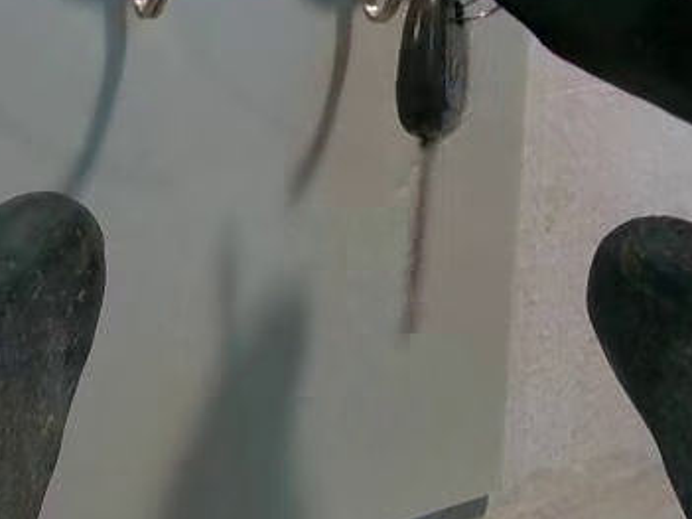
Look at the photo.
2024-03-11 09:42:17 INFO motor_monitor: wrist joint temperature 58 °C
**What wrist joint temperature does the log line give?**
58 °C

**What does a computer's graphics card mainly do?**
It produces the images that are shown on the screen.

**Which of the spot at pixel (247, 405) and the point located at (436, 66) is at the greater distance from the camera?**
the spot at pixel (247, 405)

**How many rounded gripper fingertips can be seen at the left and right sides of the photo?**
There are two, one on each side.

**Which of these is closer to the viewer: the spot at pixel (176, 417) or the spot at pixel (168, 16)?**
the spot at pixel (168, 16)

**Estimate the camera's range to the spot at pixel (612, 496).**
around 0.307 metres

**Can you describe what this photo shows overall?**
A dark, glossy object with a thin shaft pointing down hangs near the top, in front of a smooth pale panel. Two dark, rounded gripper fingers come in from the left and right sides, and soft shadows fall across the panel. Bits of shiny metal show along the top edge.

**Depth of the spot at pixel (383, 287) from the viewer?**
around 0.225 metres

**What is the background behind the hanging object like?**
It is a smooth, pale grey-green panel, with a lighter, rougher surface to its right.

